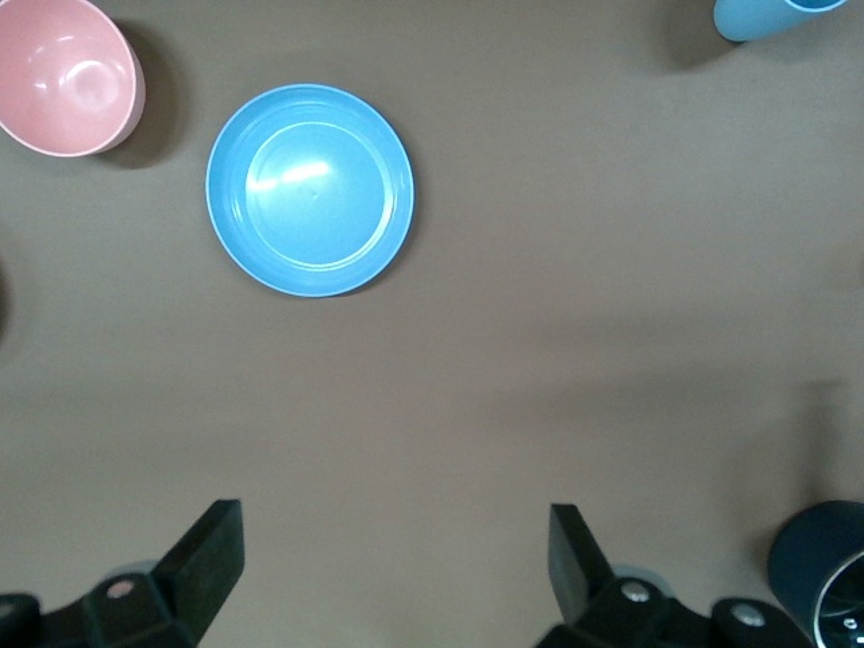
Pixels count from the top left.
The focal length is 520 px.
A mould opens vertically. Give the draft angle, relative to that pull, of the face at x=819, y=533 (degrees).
4°.
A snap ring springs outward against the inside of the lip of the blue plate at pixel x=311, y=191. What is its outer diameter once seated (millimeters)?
187 millimeters.
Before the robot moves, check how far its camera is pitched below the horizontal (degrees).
80°.
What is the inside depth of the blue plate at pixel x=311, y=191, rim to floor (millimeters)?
16 millimeters.
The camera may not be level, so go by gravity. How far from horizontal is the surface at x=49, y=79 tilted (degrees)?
21°.
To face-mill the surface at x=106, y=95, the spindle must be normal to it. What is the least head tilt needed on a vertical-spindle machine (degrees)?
6°.
